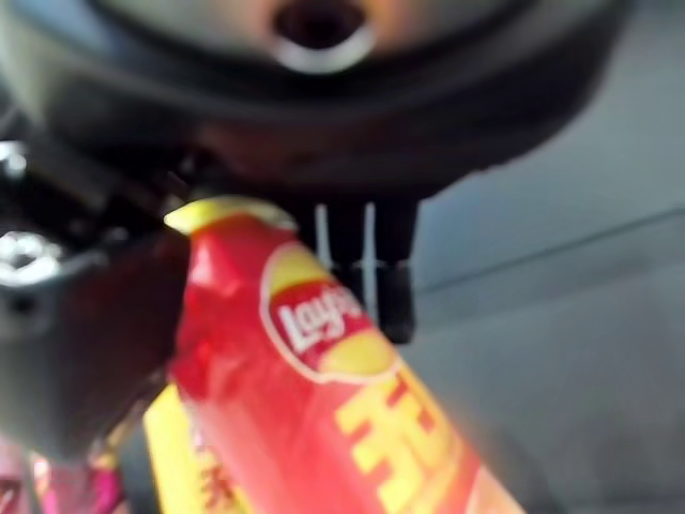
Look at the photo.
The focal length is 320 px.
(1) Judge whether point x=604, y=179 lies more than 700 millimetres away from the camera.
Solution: No
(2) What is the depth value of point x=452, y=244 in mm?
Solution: 328 millimetres
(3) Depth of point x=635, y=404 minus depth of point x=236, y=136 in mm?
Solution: 198 millimetres
